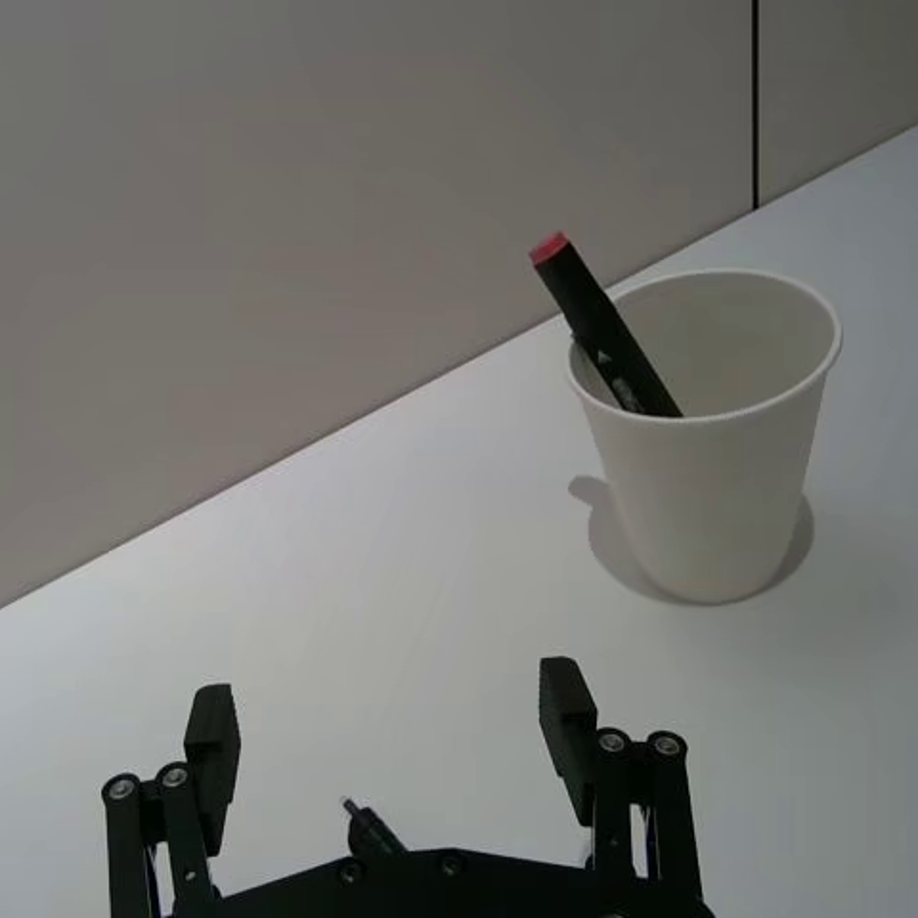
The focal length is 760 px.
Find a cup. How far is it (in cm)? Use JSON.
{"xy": [743, 345], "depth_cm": 28.7}
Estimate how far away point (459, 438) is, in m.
0.426
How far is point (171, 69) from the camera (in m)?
0.339
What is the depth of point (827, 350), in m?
0.243
